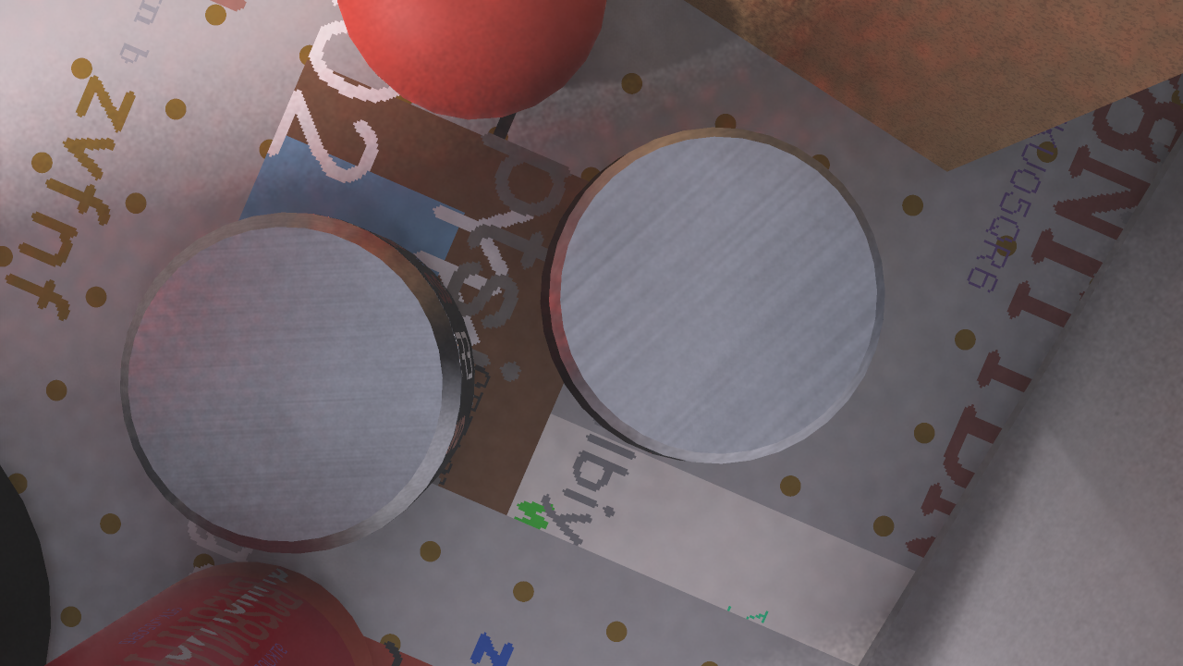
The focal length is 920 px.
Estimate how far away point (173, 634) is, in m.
0.198
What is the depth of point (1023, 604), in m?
0.179
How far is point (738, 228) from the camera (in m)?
0.157
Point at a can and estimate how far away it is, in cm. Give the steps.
Position in the image: (296, 381)
Edge pixels: (133, 317), (455, 450)
Size in pixels = √((455 − 133)² + (450 − 317)²) = 348 px
Real size ≈ 8.5 cm
Distance from the camera = focal length × real size ÷ size in pixels = 920 × 8.5 ÷ 348 = 22.5 cm
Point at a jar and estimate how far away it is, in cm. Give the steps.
Position in the image: (713, 296)
Edge pixels: (638, 148), (788, 447)
Size in pixels = √((788 − 638)² + (447 − 148)²) = 335 px
Real size ≈ 5.7 cm
Distance from the camera = focal length × real size ÷ size in pixels = 920 × 5.7 ÷ 335 = 15.7 cm
